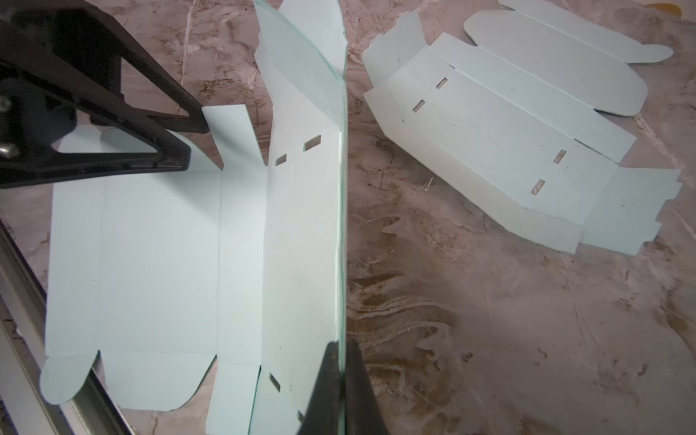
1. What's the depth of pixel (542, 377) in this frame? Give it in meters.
0.184
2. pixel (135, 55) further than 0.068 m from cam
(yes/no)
Yes
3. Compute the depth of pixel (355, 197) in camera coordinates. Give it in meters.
0.244
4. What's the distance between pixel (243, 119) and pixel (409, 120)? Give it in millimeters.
177
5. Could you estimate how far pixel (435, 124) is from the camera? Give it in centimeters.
26.9
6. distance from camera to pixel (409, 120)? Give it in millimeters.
272
